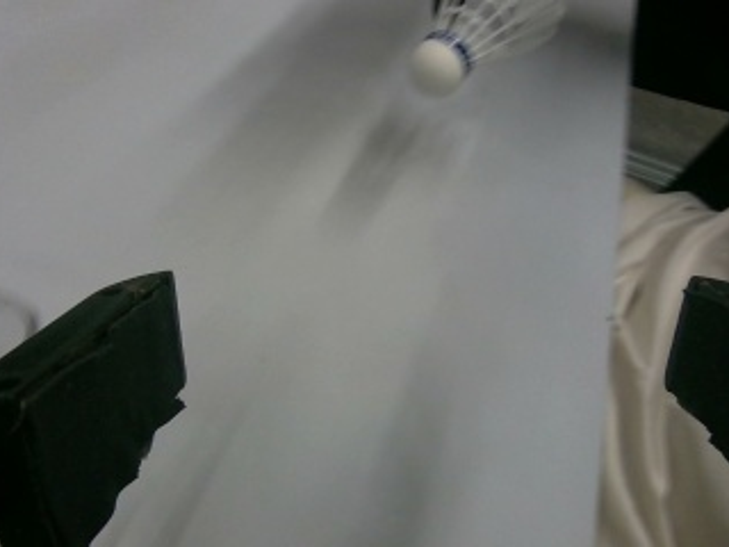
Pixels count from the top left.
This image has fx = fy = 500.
The image puts the spot at pixel 515,172 at a depth of 30.1 centimeters.
The image puts the spot at pixel 363,165 at a depth of 29.1 centimeters.
The image puts the spot at pixel 493,495 at a depth of 19.1 centimeters.
The image puts the spot at pixel 613,83 at a depth of 37.2 centimeters.
The image puts the spot at pixel 87,452 at a depth of 6.5 centimeters.
The image puts the spot at pixel 156,71 at a depth of 32.4 centimeters.
Going straight from the spot at pixel 515,172 to the spot at pixel 709,372 covers 24.0 centimeters.
The spot at pixel 709,372 has a depth from the camera of 7.8 centimeters.
